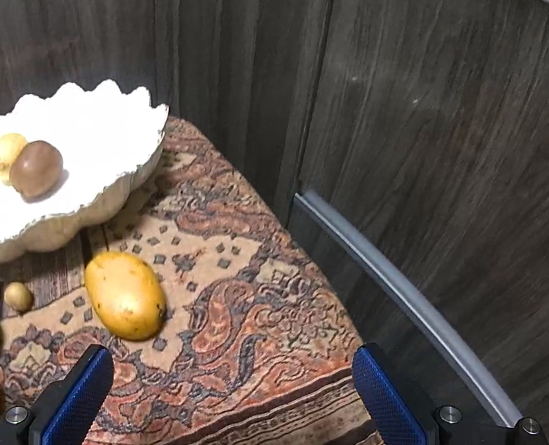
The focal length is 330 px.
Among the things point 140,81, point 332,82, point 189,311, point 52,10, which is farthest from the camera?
point 140,81

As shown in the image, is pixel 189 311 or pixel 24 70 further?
pixel 24 70

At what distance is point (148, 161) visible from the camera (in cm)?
25.1

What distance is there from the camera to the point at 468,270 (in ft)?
0.862

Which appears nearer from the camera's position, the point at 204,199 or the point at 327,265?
the point at 204,199

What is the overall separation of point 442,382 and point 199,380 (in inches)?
11.55

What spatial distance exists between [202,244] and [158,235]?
0.129 ft

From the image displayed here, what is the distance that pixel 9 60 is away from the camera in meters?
0.366

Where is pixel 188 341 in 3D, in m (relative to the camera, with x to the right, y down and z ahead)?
(-0.056, 0.078, 0.198)

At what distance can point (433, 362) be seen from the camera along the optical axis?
0.318 metres

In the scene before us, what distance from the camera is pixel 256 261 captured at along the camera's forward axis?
0.844 feet

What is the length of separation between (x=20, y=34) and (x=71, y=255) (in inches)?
17.78

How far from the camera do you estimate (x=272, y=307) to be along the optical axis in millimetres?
227

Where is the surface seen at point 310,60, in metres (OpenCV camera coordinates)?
(0.044, -0.181, 0.330)

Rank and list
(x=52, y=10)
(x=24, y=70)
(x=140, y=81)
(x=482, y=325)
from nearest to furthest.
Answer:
(x=482, y=325) < (x=52, y=10) < (x=24, y=70) < (x=140, y=81)

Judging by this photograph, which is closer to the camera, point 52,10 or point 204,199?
point 204,199

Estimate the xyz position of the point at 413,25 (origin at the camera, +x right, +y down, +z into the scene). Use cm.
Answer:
(12.4, -17.0, 22.3)

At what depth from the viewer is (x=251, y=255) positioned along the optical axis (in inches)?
10.27

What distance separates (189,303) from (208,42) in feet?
1.443

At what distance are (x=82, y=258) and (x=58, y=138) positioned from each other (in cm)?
20.8

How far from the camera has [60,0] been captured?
365mm

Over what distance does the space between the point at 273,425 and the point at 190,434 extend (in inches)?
1.94

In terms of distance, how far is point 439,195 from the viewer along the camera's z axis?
10.60 inches
